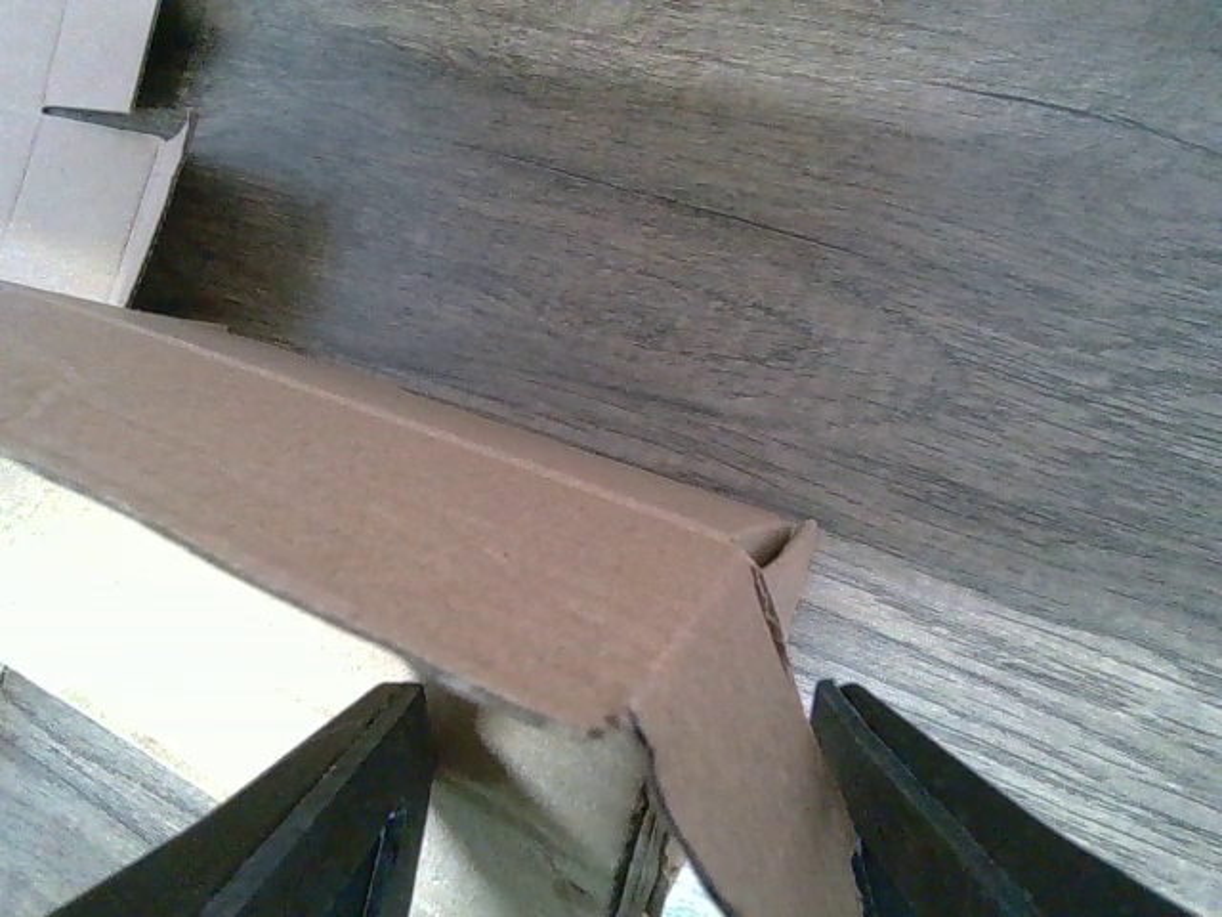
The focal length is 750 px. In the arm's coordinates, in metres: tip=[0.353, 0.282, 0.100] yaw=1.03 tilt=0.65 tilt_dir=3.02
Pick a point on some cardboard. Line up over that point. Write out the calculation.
Cardboard: at (583, 593)
Where the gripper would land: (619, 727)
Gap right in the picture ≈ 0.000 m
Gap up in the picture ≈ 0.017 m
Picture right, in the arm's axes = (cos(yaw), sin(yaw)) = (cos(1.03), sin(1.03)) = (0.515, 0.857)
Picture up, in the arm's axes = (-sin(yaw), cos(yaw)) = (-0.857, 0.515)
Move = gap right × picture right + gap up × picture up = 0.000 × (0.515, 0.857) + 0.017 × (-0.857, 0.515) = (-0.015, 0.009) m
Goal = tip + move = (0.353, 0.282) + (-0.015, 0.009) = (0.338, 0.291) m
Length of the move = √((-0.015)² + 0.009²) = 0.017 m
Lined up before moving (within 0.02 m)? 0.017 < 0.02, so yes
